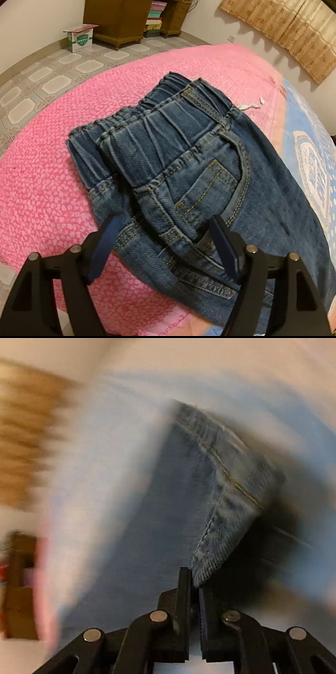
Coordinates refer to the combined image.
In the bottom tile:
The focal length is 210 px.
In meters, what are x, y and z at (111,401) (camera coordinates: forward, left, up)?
(0.556, 0.169, 0.303)

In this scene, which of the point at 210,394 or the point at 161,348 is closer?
the point at 210,394

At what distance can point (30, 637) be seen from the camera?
159.6cm

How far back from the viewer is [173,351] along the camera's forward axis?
324 mm

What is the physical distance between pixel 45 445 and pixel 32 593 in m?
1.520

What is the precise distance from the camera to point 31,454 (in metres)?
1.880

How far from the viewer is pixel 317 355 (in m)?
0.115

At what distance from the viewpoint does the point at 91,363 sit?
1701 millimetres

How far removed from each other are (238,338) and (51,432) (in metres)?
2.229

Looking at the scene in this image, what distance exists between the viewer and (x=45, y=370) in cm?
155.1

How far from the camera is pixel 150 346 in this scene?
467mm

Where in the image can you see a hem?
(223,529)

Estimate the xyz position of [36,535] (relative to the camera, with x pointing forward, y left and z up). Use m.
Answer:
(2.354, 1.704, -0.346)

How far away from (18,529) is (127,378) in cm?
253.8

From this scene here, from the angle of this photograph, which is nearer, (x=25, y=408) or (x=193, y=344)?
(x=193, y=344)

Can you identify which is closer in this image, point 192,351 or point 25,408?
point 192,351

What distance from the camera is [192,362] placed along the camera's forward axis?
26.4 cm

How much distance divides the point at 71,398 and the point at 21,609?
2.087m
